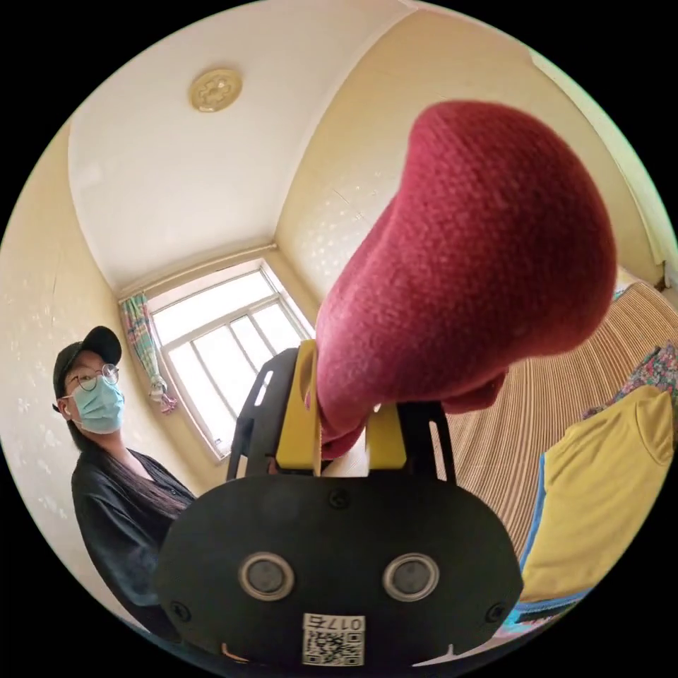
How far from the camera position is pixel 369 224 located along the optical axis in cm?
181.8

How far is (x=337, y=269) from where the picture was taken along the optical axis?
7.785 ft
